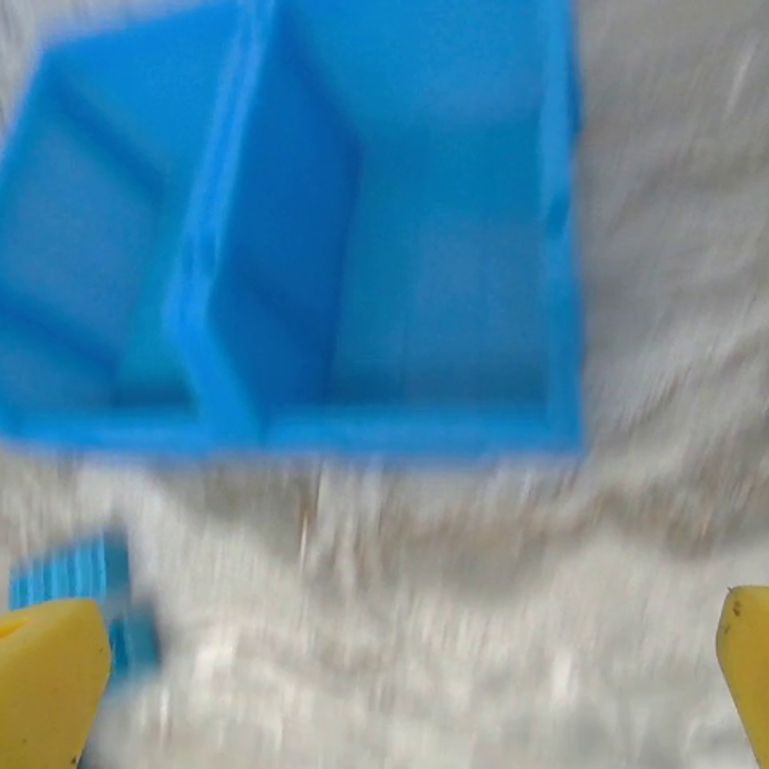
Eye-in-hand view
**How much approach distance remains between the fingertips and the blue lego at (88, 567)? (Unit: cm)**
approx. 19.0 cm

**gap between jaw tips and the blue bin at (273, 228)? (Unit: cm)**
approx. 24.5 cm

**Relative to my fingertips, how far to the side is the blue lego at (88, 567)? (Unit: cm)**
17.0 cm left

